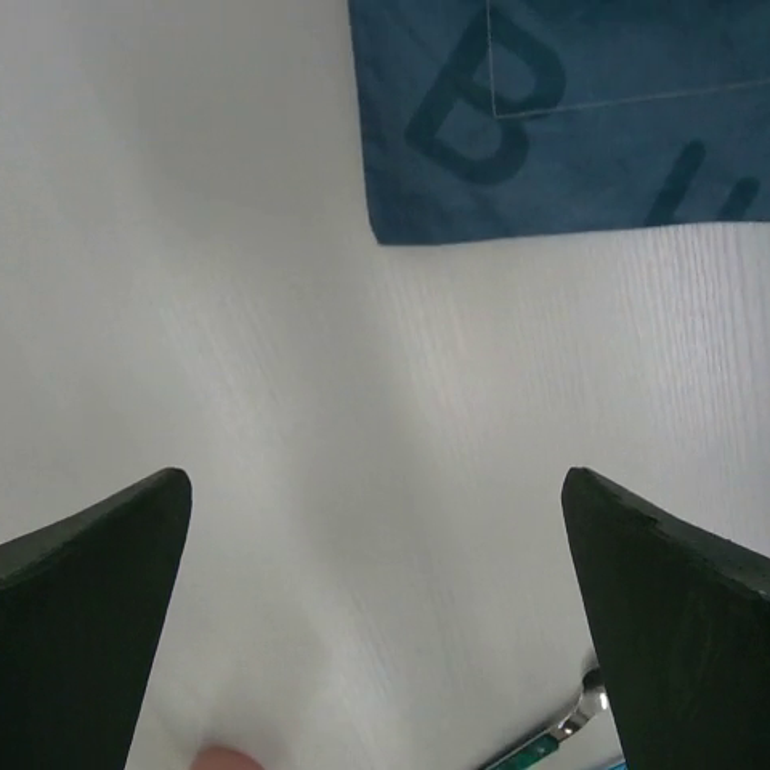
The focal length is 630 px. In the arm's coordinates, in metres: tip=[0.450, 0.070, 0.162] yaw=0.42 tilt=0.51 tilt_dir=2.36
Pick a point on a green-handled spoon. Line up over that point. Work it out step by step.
Green-handled spoon: at (591, 705)
Going straight down, the gripper lands at: (440, 316)
Error right in the image ≈ 0.095 m
Error up in the image ≈ -0.225 m
Image right, in the arm's axes = (cos(yaw), sin(yaw)) = (cos(0.42), sin(0.42)) = (0.913, 0.408)
Image up, in the arm's axes = (-sin(yaw), cos(yaw)) = (-0.408, 0.913)
Move = error right · image right + error up · image up = 0.095 · (0.913, 0.408) + (-0.225) · (-0.408, 0.913) = (0.179, -0.167) m
Goal = tip + move = (0.450, 0.070) + (0.179, -0.167) = (0.629, -0.097) m
Distance to move = √(0.179² + (-0.167)²) = 0.245 m
Lined up before the move (within 0.02 m)? 0.245 ≥ 0.02, so no
